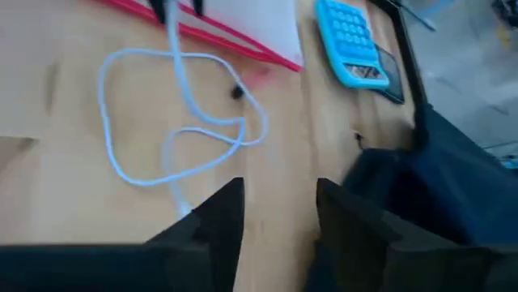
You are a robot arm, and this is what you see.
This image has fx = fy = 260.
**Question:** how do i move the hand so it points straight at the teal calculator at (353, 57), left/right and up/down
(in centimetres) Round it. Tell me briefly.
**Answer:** Just 14 centimeters right and 4 centimeters up.

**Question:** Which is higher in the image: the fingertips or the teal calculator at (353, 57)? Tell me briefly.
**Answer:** In the image, the teal calculator at (353, 57) appears higher than the fingertips.

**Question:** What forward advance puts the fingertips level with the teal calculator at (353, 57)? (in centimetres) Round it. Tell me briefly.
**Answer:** About 33 centimeters.

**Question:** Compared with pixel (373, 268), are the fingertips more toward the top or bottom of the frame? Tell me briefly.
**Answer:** The fingertips are closer to the top edge than pixel (373, 268).

